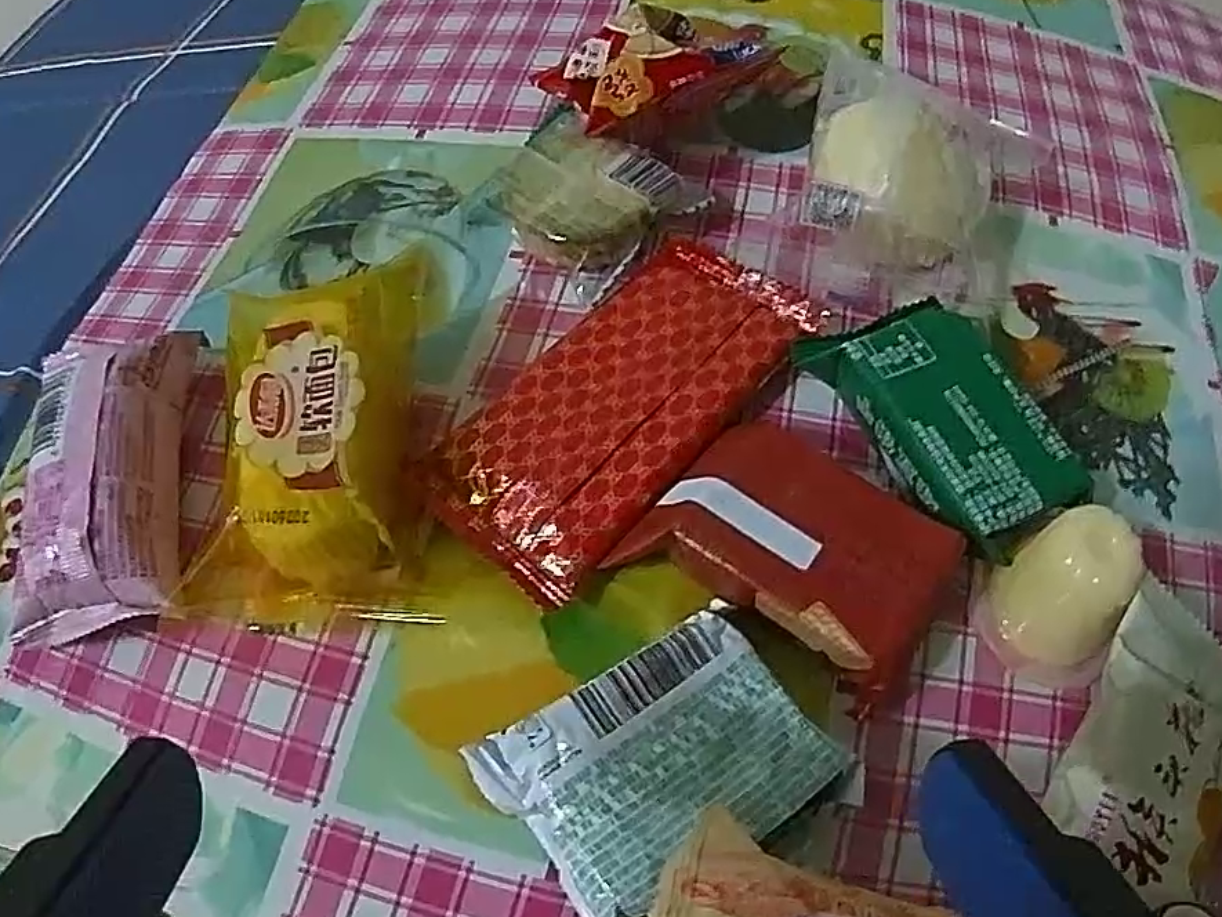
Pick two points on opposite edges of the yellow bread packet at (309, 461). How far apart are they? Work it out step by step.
Real size ≈ 9.3 cm
Endpoints: (286, 623), (335, 279)
Apparent size = √((335 − 286)² + (623 − 279)²) = 347 px
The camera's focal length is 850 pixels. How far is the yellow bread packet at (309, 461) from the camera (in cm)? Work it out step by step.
Depth = focal length × real size ÷ apparent size = 850 × 9.3 ÷ 347 = 22.8 cm
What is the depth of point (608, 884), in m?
0.159
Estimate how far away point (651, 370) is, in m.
0.235
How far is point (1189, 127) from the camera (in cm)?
27.1
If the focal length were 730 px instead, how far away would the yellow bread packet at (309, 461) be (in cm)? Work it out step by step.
Depth = focal length × real size ÷ apparent size = 730 × 9.3 ÷ 347 = 19.6 cm
